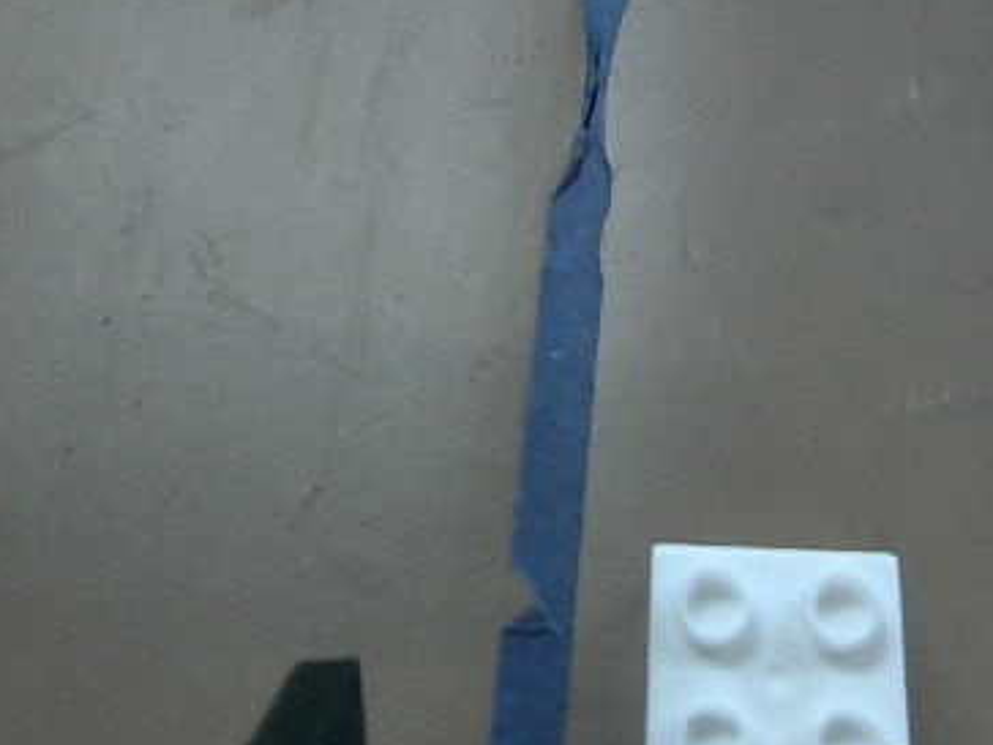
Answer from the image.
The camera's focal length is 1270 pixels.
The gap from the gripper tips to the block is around 1cm.
